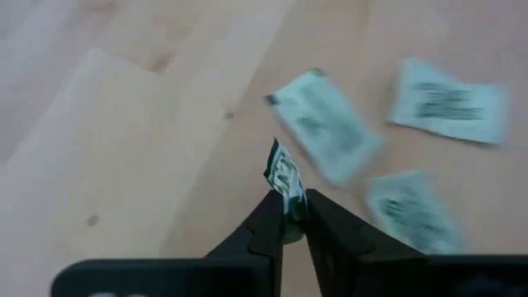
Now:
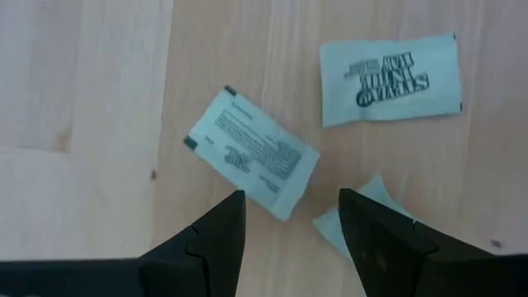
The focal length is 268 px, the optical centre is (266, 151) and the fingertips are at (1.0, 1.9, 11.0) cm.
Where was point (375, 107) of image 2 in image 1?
[435, 120]
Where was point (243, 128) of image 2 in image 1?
[322, 102]
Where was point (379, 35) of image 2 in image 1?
[446, 72]
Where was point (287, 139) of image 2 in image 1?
[357, 122]
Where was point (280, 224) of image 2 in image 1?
[331, 189]
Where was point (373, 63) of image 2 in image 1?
[441, 86]
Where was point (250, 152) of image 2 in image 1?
[323, 121]
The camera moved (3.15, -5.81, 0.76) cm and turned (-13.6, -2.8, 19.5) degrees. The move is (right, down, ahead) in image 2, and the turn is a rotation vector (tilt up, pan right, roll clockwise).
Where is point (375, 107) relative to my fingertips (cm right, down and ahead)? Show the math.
Match in image 1: (435, 120)
Lens distortion: small
Without the rotation = (435, 120) rotated by (13.6, 2.8, -19.5) degrees = (435, -14)
Disparity in y = -14 - 107 = -121 px
Pixels from centre = -14 - 151 = -165 px
Depth = (focal length · move down - pixels from centre · move ahead) / disparity = (268 · (-5.81) - (-165) · 0.76) / (-121) = (-1557.08 - (-125.4)) / (-121) = -1431.68 / (-121) = 11.8 cm
Right of the camera = (x - centre x) · depth / focal length = (375 - 266) · 11.8 / 268 = 4.8 cm
Down from the camera = (y - centre y) · depth / focal length = (107 - 151) · 11.8 / 268 = -1.9 cm
From the fingertips = (right, down, depth) - fingertips = (4.8, -1.9, 11.8) - (1.0, 1.9, 11.0) = (3.8, -3.8, 0.8) cm
Between the fingers? no
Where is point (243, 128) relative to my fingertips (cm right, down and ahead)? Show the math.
Match in image 1: (322, 102)
Lens distortion: small
Without the rotation = (322, 102) rotated by (13.6, 2.8, -19.5) degrees = (308, 12)
Disparity in y = 12 - 128 = -116 px
Pixels from centre = 12 - 151 = -139 px
Depth = (focal length · move down - pixels from centre · move ahead) / disparity = (268 · (-5.81) - (-139) · 0.76) / (-116) = (-1557.08 - (-105.64)) / (-116) = -1451.44 / (-116) = 12.5 cm
Right of the camera = (x - centre x) · depth / focal length = (243 - 266) · 12.5 / 268 = -1.1 cm
Down from the camera = (y - centre y) · depth / focal length = (128 - 151) · 12.5 / 268 = -1.1 cm
From the fingertips = (right, down, depth) - fingertips = (-1.1, -1.1, 12.5) - (1.0, 1.9, 11.0) = (-2.1, -3.0, 1.5) cm
Between the fingers? no
